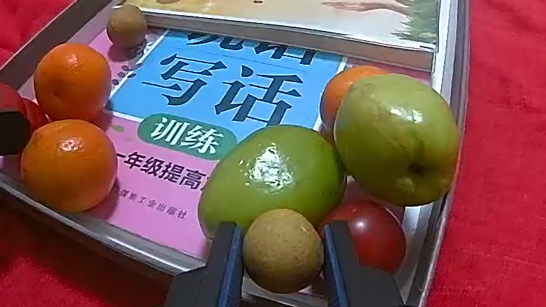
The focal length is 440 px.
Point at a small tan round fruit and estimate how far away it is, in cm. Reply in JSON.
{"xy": [281, 252], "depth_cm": 11.3}
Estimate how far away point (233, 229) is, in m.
0.114
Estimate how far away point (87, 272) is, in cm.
15.7
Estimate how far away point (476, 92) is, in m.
0.212
